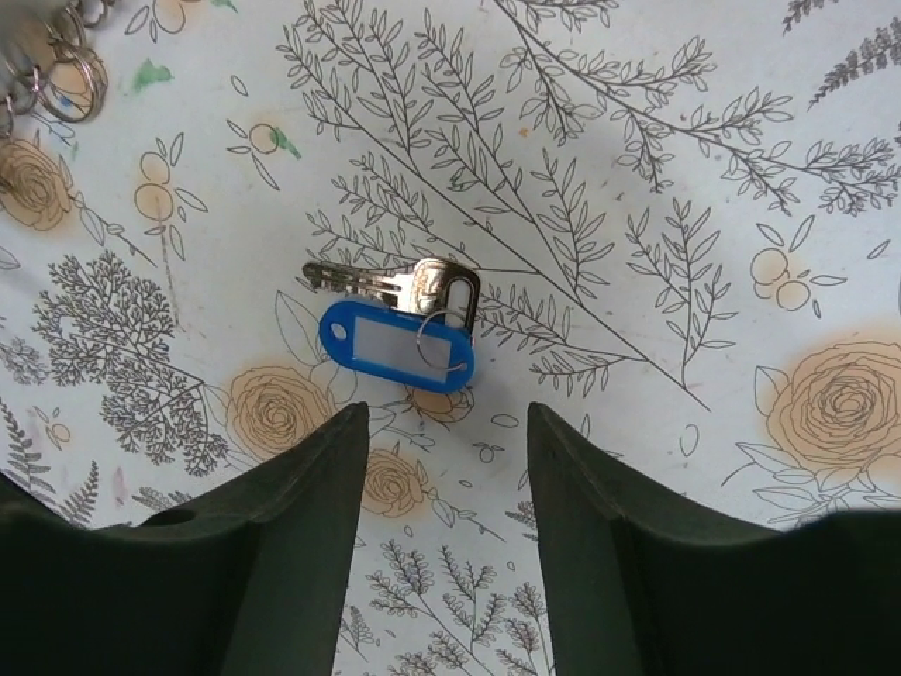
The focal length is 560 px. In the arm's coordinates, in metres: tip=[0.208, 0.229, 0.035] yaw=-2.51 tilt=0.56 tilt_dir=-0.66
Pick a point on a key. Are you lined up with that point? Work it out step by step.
Key: at (442, 288)
Where the gripper would land: (456, 389)
Gap right in the picture ≈ -0.005 m
Gap up in the picture ≈ 0.029 m
Picture right, in the arm's axes = (cos(yaw), sin(yaw)) = (cos(-2.51), sin(-2.51)) = (-0.807, -0.590)
Picture up, in the arm's axes = (-sin(yaw), cos(yaw)) = (0.590, -0.807)
Move = gap right × picture right + gap up × picture up = -0.005 × (-0.807, -0.590) + 0.029 × (0.590, -0.807) = (0.021, -0.020) m
Goal = tip + move = (0.208, 0.229) + (0.021, -0.020) = (0.229, 0.209) m
Distance to move = √(0.021² + (-0.020)²) = 0.029 m
Lined up (within 0.02 m)? 0.029 ≥ 0.02, so no
